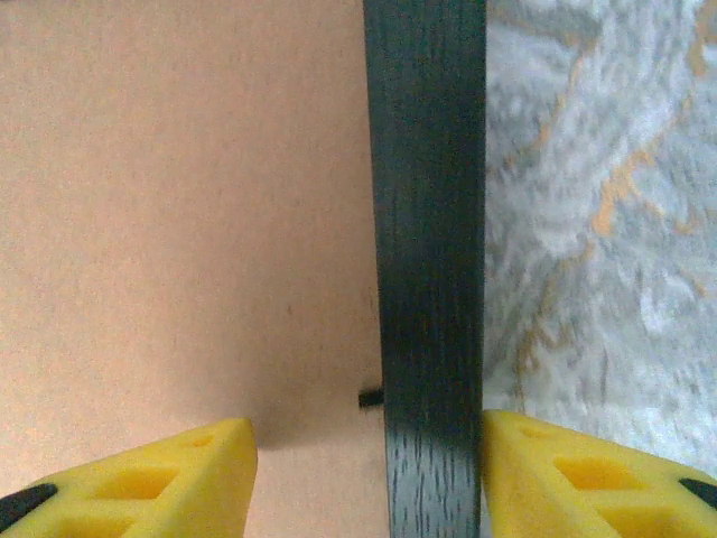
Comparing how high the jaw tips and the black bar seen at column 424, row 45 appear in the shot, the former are lower.
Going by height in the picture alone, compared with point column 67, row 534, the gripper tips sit higher.
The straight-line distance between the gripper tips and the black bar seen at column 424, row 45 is 77 millimetres.
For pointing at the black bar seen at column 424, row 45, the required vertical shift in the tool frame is up.
